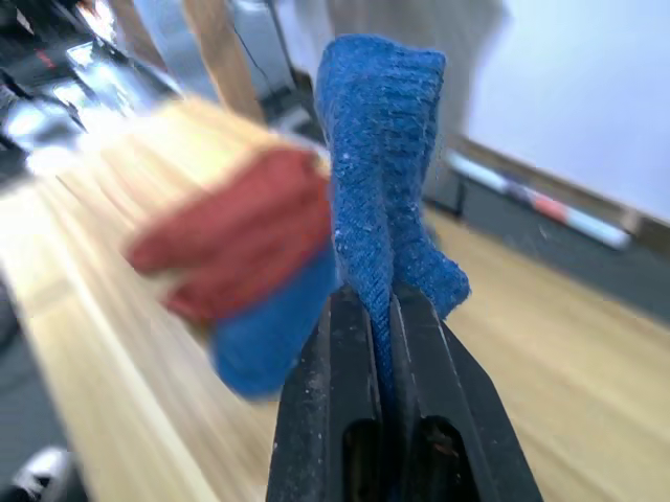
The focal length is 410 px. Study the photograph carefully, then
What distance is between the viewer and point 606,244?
39.35 inches

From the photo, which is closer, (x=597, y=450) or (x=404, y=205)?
(x=404, y=205)

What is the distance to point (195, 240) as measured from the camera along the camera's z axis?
33.8cm

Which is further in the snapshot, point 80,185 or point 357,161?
point 80,185

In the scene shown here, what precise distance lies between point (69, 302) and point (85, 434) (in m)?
0.13

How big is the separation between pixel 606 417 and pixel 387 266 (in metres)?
0.18

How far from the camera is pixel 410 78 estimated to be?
0.12 metres

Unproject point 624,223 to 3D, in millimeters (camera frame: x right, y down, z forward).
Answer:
(704, -61, 986)

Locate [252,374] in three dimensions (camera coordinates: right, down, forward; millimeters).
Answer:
(-50, 77, 247)

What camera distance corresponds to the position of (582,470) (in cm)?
19.2

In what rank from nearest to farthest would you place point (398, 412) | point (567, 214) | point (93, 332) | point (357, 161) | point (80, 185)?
point (398, 412), point (357, 161), point (93, 332), point (80, 185), point (567, 214)

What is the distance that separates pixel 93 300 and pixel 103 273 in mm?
29

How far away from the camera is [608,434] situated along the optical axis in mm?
200

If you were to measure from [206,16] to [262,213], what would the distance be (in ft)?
0.92

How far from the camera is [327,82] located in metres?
0.13

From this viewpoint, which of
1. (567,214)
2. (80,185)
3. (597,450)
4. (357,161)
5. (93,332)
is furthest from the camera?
(567,214)

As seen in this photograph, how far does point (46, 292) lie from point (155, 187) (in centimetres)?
14.3

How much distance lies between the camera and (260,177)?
1.249 feet

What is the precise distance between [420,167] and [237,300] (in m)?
0.20

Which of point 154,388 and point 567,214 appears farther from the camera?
point 567,214

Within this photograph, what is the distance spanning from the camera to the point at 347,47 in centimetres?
12.9

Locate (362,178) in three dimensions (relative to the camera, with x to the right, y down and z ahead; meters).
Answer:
(0.007, -0.018, 0.107)

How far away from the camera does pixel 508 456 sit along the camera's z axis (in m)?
0.06
